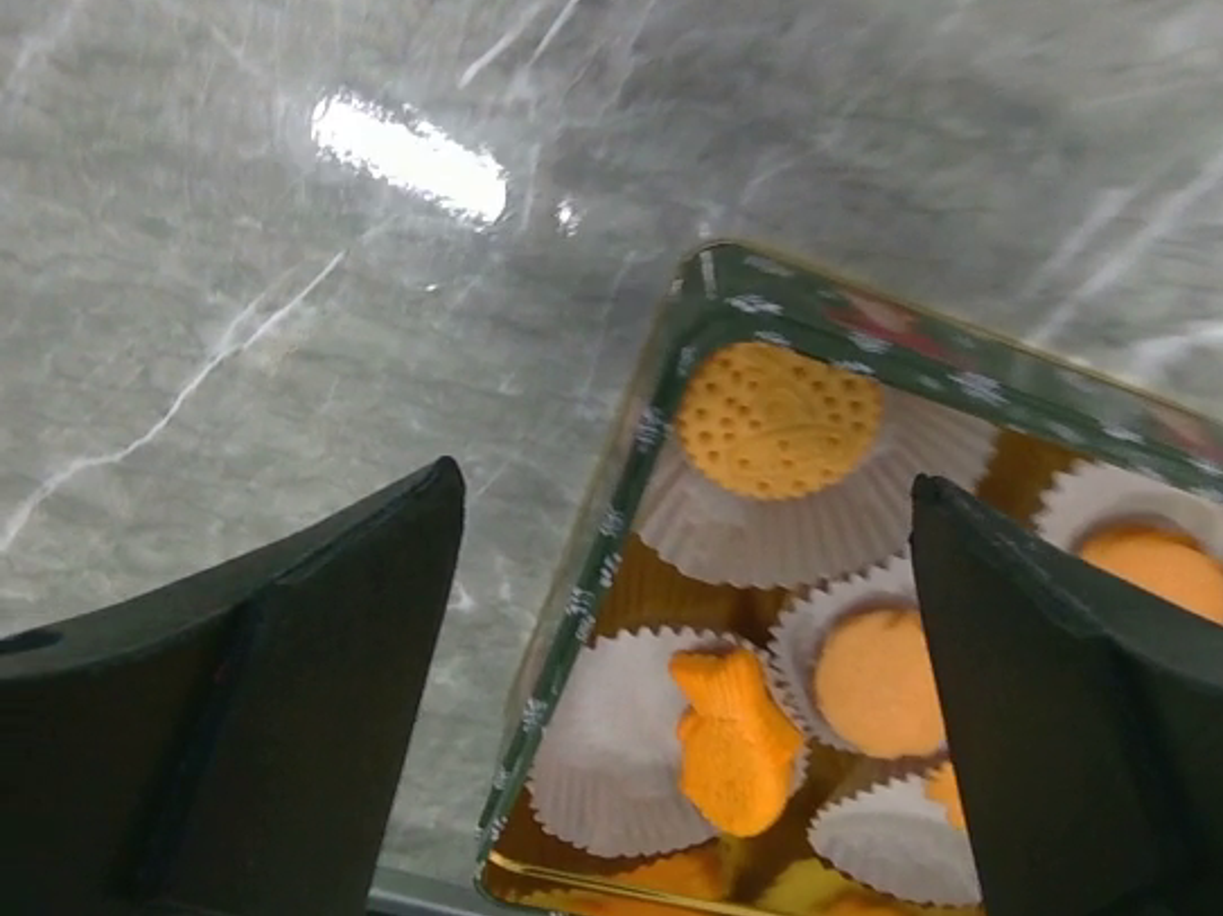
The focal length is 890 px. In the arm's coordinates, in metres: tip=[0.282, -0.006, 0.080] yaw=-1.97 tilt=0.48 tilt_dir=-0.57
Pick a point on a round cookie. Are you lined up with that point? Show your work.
Round cookie: pixel (874, 693)
Spot straight below the gripper: (679, 434)
Error right in the picture ≈ 0.052 m
Error up in the picture ≈ -0.095 m
Picture right, in the arm's axes = (cos(yaw), sin(yaw)) = (cos(-1.97), sin(-1.97)) = (-0.389, -0.921)
Picture up, in the arm's axes = (-sin(yaw), cos(yaw)) = (0.921, -0.389)
Move = error right · picture right + error up · picture up = 0.052 · (-0.389, -0.921) + (-0.095) · (0.921, -0.389) = (-0.108, -0.011) m
Goal = tip + move = (0.282, -0.006) + (-0.108, -0.011) = (0.174, -0.017) m
Distance to move = √((-0.108)² + (-0.011)²) = 0.109 m
Lined up (within 0.02 m)? 0.109 ≥ 0.02, so no
